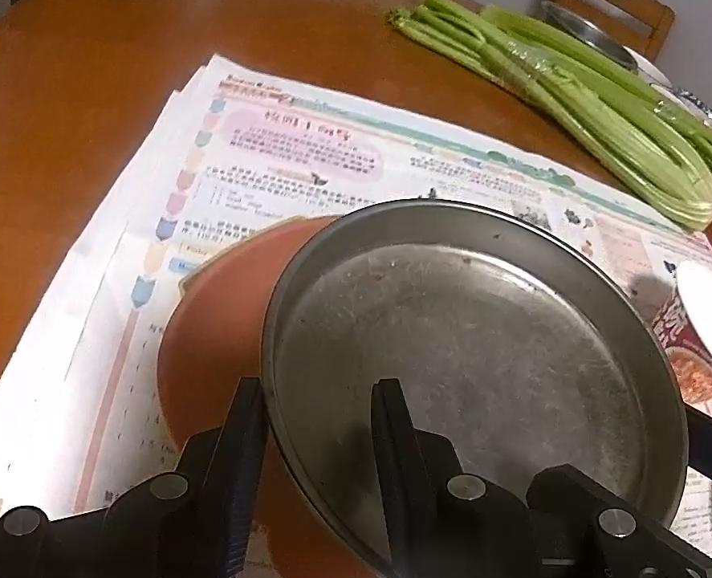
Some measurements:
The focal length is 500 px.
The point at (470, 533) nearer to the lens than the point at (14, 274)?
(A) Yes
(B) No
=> A
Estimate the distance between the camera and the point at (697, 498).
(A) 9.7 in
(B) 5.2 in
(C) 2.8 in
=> A
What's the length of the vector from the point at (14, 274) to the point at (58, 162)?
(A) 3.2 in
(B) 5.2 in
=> A
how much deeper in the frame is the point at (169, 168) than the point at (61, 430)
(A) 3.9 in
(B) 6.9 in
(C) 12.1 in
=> A
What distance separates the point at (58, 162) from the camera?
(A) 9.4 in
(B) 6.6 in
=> A
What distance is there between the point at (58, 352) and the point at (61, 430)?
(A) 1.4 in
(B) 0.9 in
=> A
